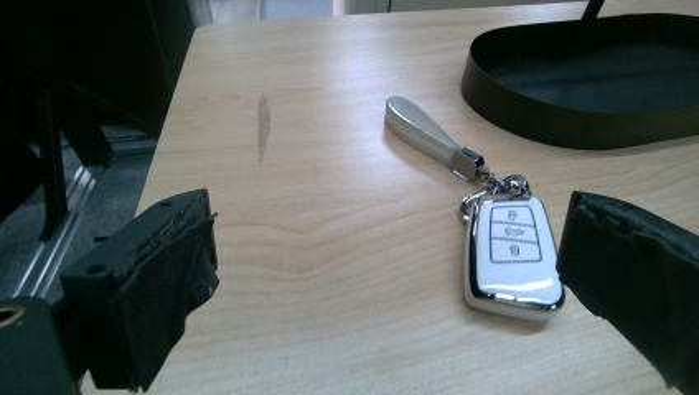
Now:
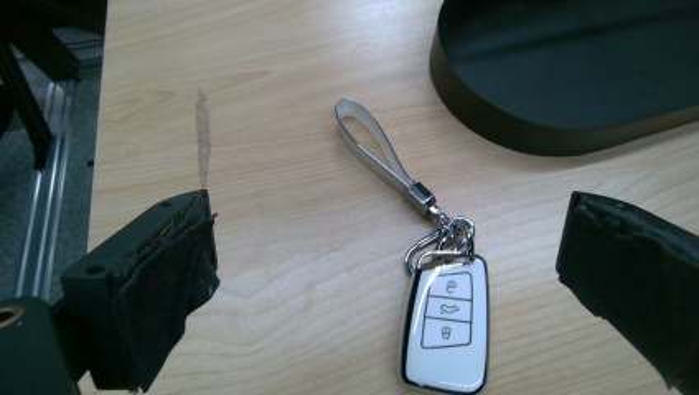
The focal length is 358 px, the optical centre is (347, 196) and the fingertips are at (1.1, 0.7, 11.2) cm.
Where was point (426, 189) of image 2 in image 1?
[474, 153]
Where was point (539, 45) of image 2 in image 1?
[551, 83]
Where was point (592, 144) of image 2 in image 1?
[617, 139]
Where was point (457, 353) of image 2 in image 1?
[529, 268]
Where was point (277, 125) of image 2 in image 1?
[331, 119]
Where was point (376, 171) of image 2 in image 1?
[424, 150]
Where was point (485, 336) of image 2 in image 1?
[556, 255]
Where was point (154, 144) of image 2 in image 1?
[218, 124]
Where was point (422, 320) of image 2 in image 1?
[488, 240]
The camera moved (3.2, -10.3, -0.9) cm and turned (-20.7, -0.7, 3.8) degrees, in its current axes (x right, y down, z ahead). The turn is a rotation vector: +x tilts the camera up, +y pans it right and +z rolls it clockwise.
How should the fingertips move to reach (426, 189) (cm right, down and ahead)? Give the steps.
Match in image 1: (474, 153)
Lens distortion: small
Corrected for the turn = (474, 153) rotated by (20.7, 0.7, -3.8) degrees = (487, -1)
Shift in y = -1 - 189 = -190 px
Pixels from centre = -1 - 196 = -197 px
Depth = (focal length * move down - pixels from centre * move ahead) / shift = (358 * (-10.3) - (-197) * (-0.9)) / (-190) = (-3687.4 - 177.3) / (-190) = -3864.7 / (-190) = 20.3 cm
Right of the camera = (x - centre x) * depth / focal length = (426 - 347) * 20.3 / 358 = 4.5 cm
Down from the camera = (y - centre y) * depth / focal length = (189 - 196) * 20.3 / 358 = -0.4 cm
Offset = (right, down, depth) - fingertips = (4.5, -0.4, 20.3) - (1.1, 0.7, 11.2) = (3.4, -1.1, 9.1) cm
Is that point where the fingertips would close? no
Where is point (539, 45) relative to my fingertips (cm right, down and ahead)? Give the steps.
Match in image 1: (551, 83)
Lens distortion: small
Corrected for the turn = (551, 83) rotated by (20.7, 0.7, -3.8) degrees = (589, -106)
Shift in y = -106 - 45 = -151 px
Pixels from centre = -106 - 196 = -302 px
Depth = (focal length * move down - pixels from centre * move ahead) / shift = (358 * (-10.3) - (-302) * (-0.9)) / (-151) = (-3687.4 - 271.8) / (-151) = -3959.2 / (-151) = 26.2 cm
Right of the camera ≈ 14.2 cm
Down from the camera ≈ -11.2 cm
Offset = (right, down, depth) - fingertips = (14.2, -11.2, 26.2) - (1.1, 0.7, 11.2) = (13.1, -11.9, 15.0) cm
Is that point where the fingertips would close? no
